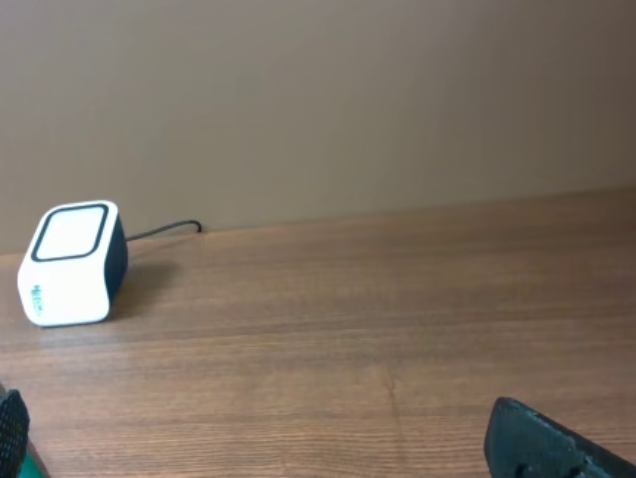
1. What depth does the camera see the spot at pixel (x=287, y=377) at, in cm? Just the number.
36.6
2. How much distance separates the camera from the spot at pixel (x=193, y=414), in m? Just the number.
0.337
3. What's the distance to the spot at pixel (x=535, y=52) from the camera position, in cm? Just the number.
56.1
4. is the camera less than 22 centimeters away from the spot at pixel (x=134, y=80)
No
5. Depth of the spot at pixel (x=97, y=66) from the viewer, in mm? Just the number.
523
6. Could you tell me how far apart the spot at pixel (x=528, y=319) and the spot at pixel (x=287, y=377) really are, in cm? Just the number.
20.5
